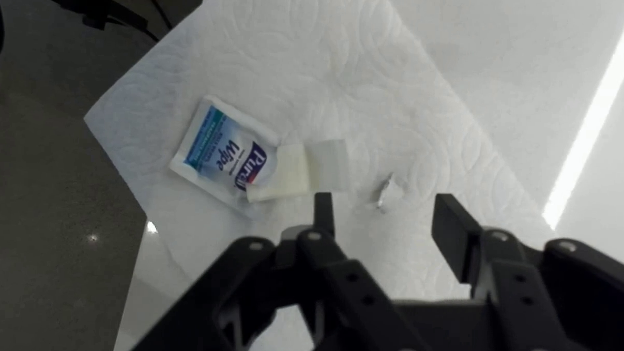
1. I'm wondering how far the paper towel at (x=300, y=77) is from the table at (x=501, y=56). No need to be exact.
Roughly 4 in
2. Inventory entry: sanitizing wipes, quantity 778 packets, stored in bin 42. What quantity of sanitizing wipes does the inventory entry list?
778 packets
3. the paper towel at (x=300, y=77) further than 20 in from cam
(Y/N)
N
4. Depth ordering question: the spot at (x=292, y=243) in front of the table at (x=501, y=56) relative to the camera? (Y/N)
Y
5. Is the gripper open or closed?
The gripper is open.
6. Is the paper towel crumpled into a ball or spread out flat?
spread out flat
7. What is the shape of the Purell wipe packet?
roughly rectangular
